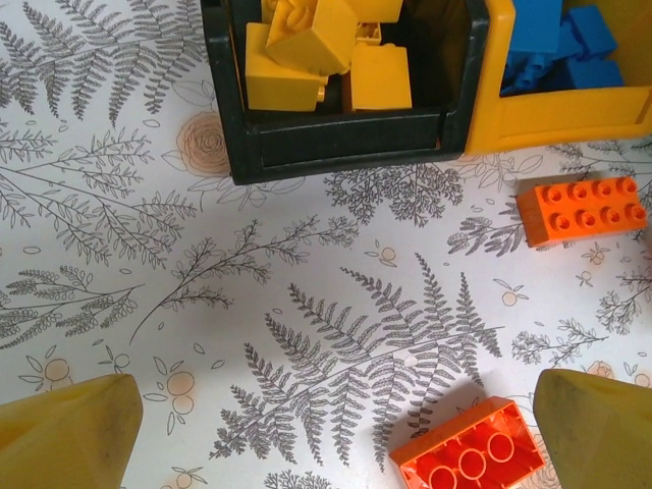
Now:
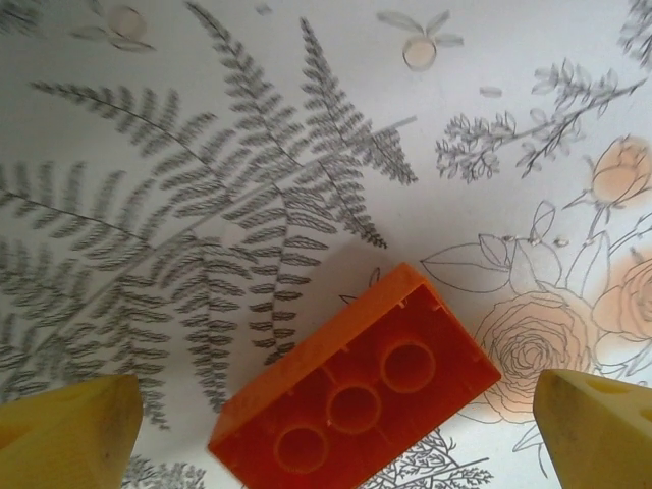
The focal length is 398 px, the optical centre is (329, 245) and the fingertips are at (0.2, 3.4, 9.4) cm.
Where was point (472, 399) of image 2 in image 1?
[530, 474]
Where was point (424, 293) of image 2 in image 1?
[512, 408]
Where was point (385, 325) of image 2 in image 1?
[492, 421]
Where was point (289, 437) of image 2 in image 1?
[437, 473]
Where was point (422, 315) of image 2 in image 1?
[510, 421]
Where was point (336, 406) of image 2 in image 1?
[463, 461]
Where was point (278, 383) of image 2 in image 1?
[431, 442]
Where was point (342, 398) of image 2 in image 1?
[467, 457]
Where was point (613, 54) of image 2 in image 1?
[593, 321]
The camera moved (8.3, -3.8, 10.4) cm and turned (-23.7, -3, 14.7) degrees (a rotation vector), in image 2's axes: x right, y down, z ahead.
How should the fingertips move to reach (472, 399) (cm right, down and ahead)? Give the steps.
Same point in image 1: (530, 474)
Lens distortion: small
With the camera's turn undone = (530, 474) rotated by (23.7, 3, -14.7) degrees = (561, 240)
Disparity in y = 240 − 399 = -159 px
Pixels from centre = 240 − 245 = -5 px
Depth = (focal length × move down − pixels from centre × move ahead) / disparity = (398 × (-3.8) − (-5) × 10.4) / (-159) = (-1512.4 − (-52)) / (-159) = -1460.4 / (-159) = 9.2 cm
Right of the camera = (x − centre x) × depth / focal length = (472 − 329) × 9.2 / 398 = 3.3 cm
Down from the camera = (y − centre y) × depth / focal length = (399 − 245) × 9.2 / 398 = 3.6 cm
From the fingertips = (right, down, depth) − fingertips = (3.3, 3.6, 9.2) − (0.2, 3.4, 9.4) = (3.1, 0.2, -0.2) cm
If I closed now, would that point be between the fingertips? maybe
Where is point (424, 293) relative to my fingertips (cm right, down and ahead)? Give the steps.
Same point in image 1: (512, 408)
Lens distortion: small
With the camera's turn undone = (512, 408) rotated by (23.7, 3, -14.7) degrees = (541, 187)
Disparity in x = 541 − 424 = 117 px
Pixels from centre = 541 − 329 = 212 px
Depth = (focal length × move right − pixels from centre × move ahead) / disparity = (398 × 8.3 − 212 × 10.4) / 117 = (3303.4 − 2204.8) / 117 = 1098.6 / 117 = 9.4 cm
Right of the camera = (x − centre x) × depth / focal length = (424 − 329) × 9.4 / 398 = 2.2 cm
Down from the camera = (y − centre y) × depth / focal length = (293 − 245) × 9.4 / 398 = 1.1 cm
From the fingertips = (right, down, depth) − fingertips = (2.2, 1.1, 9.4) − (0.2, 3.4, 9.4) = (2.0, -2.3, 0.0) cm
If I closed now, would that point be between the fingertips? no
